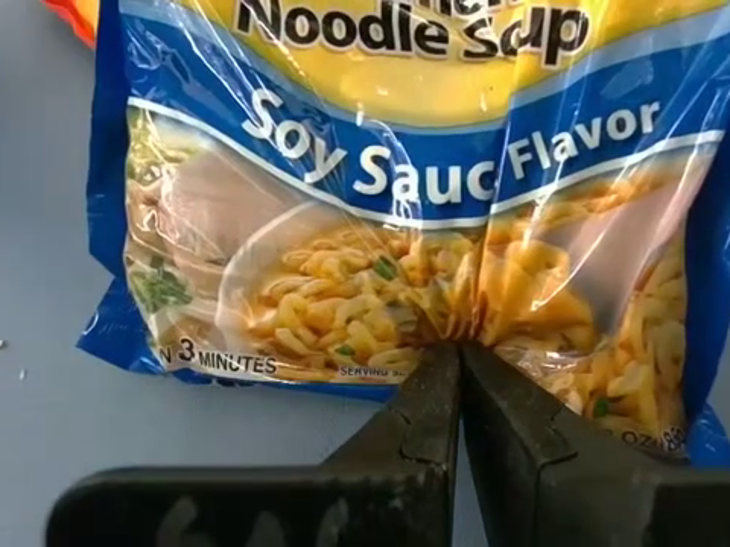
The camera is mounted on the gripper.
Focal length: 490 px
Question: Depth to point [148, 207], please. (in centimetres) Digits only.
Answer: 9.3

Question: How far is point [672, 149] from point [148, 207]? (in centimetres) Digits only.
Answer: 9.2

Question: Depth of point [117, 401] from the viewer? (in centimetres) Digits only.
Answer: 11.4

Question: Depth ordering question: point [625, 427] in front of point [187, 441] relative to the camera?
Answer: yes

